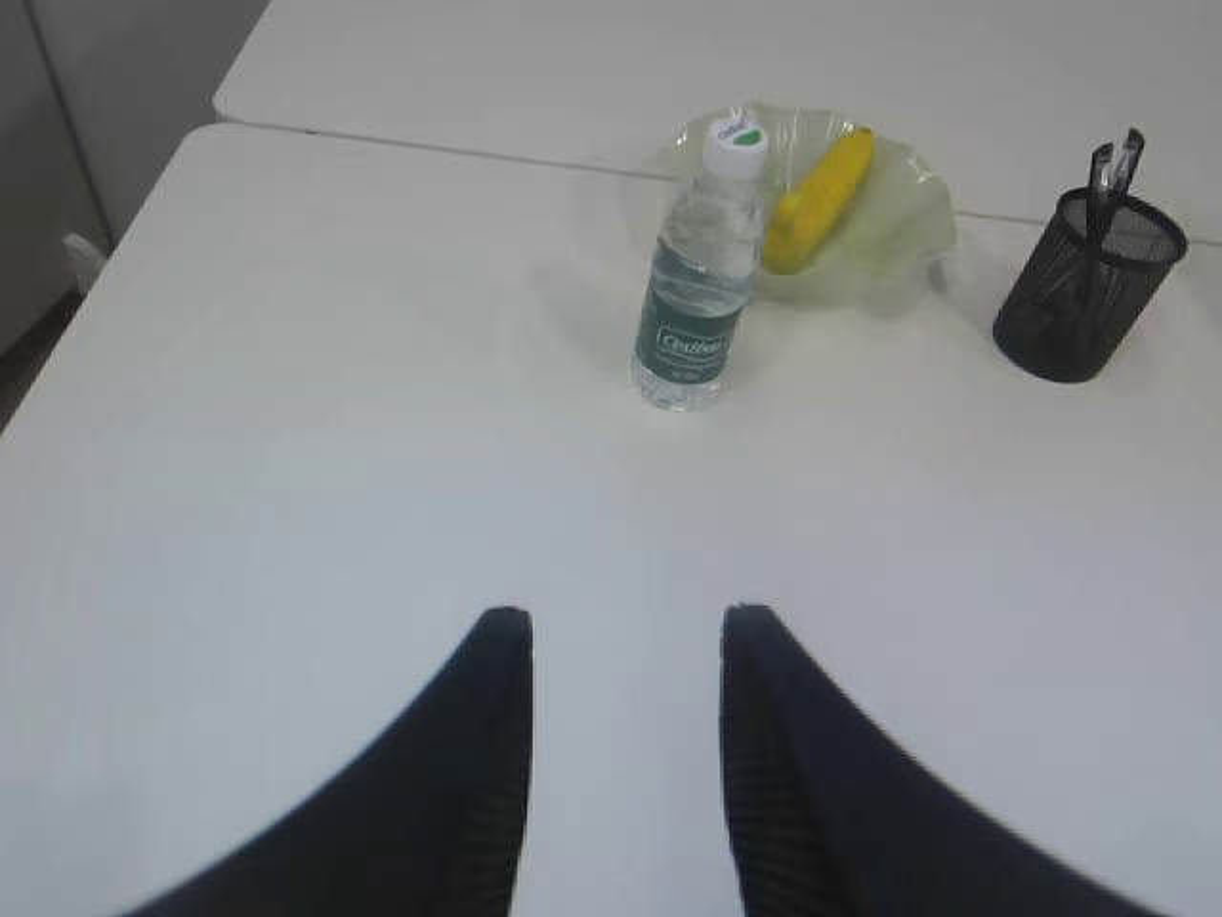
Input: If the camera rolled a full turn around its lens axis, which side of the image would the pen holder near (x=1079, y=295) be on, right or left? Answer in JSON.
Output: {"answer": "right"}
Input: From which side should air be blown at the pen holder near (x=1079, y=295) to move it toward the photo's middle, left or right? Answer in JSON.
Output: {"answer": "right"}
